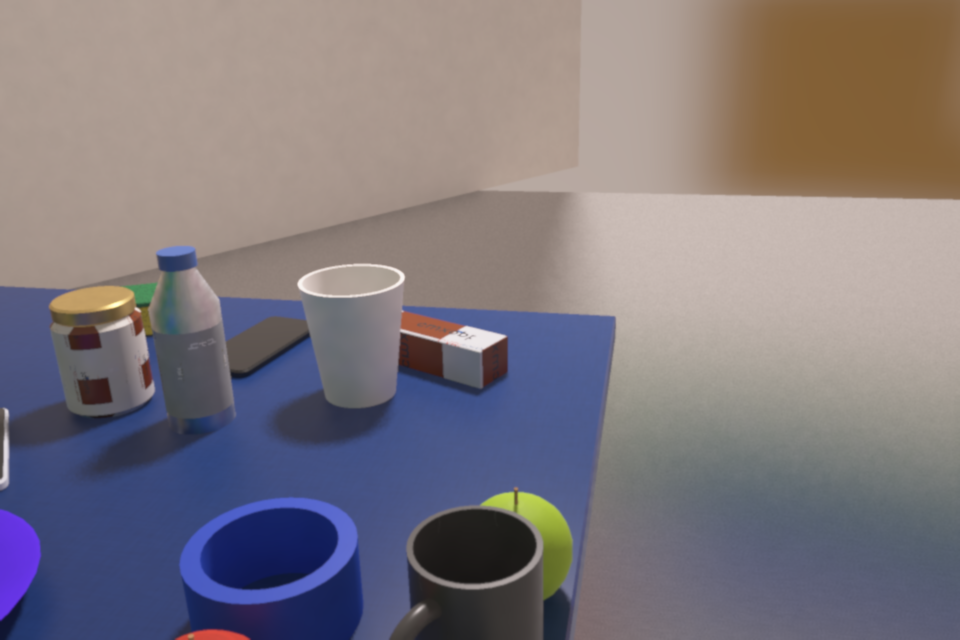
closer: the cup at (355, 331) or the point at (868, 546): cup at (355, 331)
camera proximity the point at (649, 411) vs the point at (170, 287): point at (170, 287)
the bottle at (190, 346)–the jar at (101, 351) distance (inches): 3.7
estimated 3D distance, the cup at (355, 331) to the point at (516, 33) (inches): 182.7
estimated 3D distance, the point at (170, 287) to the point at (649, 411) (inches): 70.4
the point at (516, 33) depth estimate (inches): 196.2
